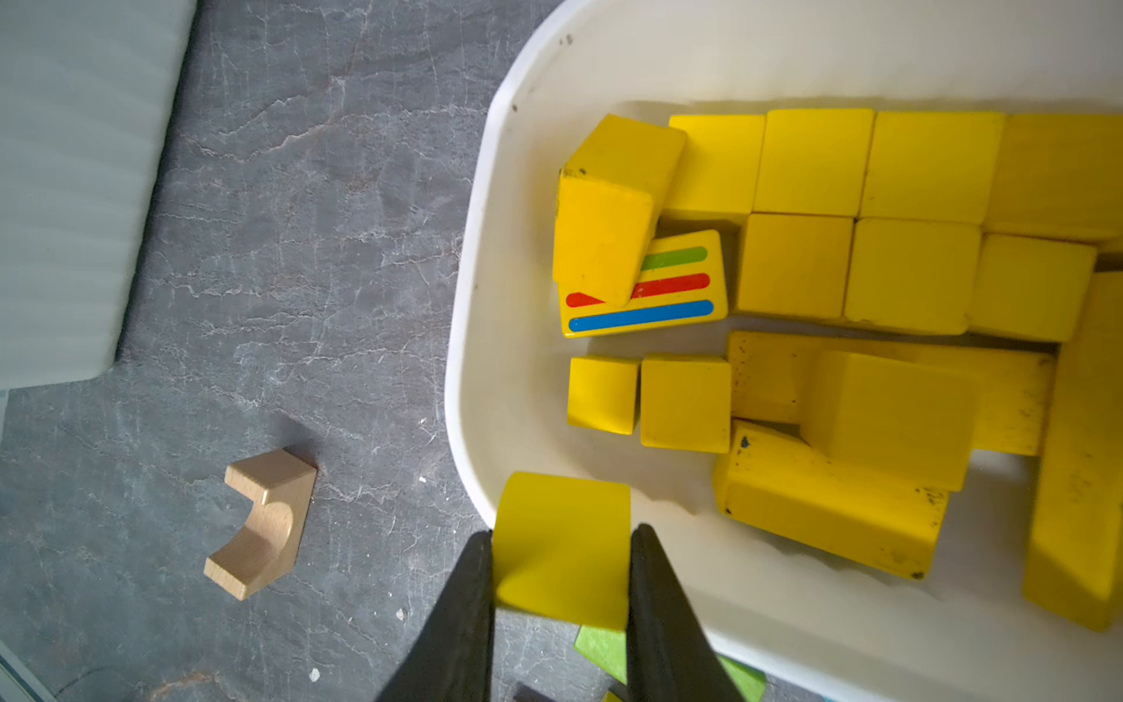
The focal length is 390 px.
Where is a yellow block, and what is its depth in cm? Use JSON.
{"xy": [617, 174], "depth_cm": 11.6}
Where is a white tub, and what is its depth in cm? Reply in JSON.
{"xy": [906, 42], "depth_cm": 12.0}
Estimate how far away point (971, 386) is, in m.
0.101
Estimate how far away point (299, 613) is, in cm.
22.6
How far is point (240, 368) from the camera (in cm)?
23.8
